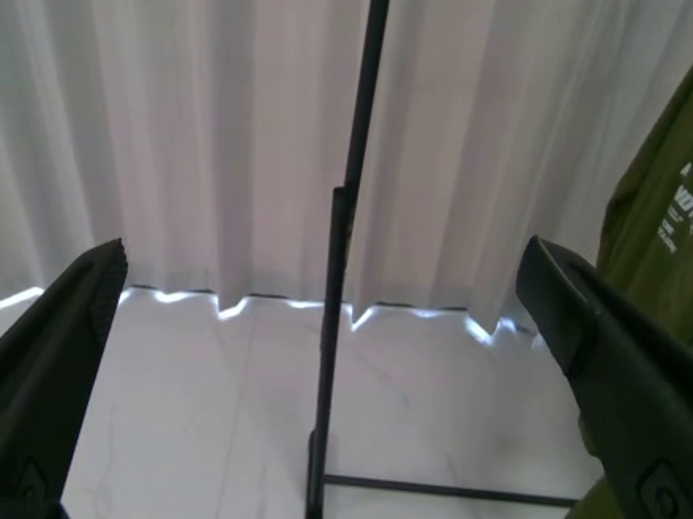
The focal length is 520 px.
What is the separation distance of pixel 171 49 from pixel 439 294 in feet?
3.56

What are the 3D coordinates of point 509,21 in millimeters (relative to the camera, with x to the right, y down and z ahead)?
(372, -553, 1250)

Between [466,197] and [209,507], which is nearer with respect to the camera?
[209,507]

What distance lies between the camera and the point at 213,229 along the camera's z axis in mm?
1457

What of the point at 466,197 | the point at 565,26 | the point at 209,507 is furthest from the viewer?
the point at 466,197

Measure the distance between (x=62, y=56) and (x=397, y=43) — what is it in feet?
2.65

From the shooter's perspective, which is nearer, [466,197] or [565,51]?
[565,51]

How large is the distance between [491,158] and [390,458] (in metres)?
0.83

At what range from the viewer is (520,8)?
4.057ft

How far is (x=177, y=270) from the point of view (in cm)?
159.0

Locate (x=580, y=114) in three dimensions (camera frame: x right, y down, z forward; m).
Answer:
(0.576, -0.361, 1.363)

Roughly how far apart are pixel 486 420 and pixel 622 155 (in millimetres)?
749

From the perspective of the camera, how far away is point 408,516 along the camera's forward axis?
1.11 metres

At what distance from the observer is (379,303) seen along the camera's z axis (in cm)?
172.4

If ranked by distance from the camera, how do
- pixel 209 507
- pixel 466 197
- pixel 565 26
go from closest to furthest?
pixel 209 507 → pixel 565 26 → pixel 466 197

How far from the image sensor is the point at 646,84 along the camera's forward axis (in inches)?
49.78

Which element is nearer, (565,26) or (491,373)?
(565,26)

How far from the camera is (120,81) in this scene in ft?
4.14

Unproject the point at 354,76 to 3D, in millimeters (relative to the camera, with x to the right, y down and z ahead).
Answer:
(16, -456, 1300)

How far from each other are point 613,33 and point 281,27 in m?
0.76

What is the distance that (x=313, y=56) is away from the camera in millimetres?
1279

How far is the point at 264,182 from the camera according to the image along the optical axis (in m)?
1.48

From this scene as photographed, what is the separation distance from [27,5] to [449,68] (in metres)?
1.01
